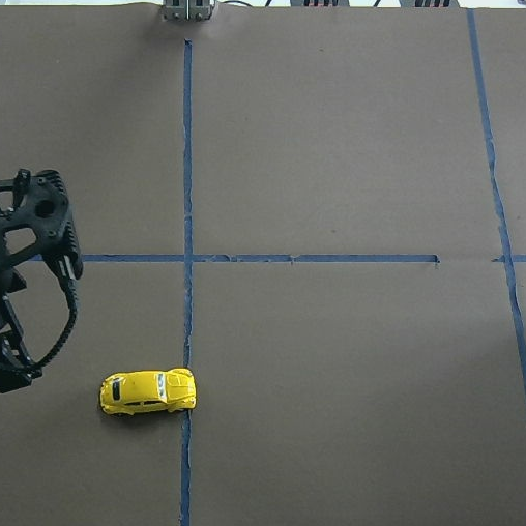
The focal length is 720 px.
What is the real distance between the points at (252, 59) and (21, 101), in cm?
32.3
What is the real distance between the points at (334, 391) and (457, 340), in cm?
16.3
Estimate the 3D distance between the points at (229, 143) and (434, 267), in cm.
31.1
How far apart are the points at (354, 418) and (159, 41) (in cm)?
59.5
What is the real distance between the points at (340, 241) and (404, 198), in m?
0.110
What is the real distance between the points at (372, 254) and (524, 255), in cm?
19.0
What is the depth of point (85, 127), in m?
0.969
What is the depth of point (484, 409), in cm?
83.1
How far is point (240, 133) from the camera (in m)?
0.969
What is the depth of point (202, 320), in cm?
86.9
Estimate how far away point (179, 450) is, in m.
0.812
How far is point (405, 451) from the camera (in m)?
0.817
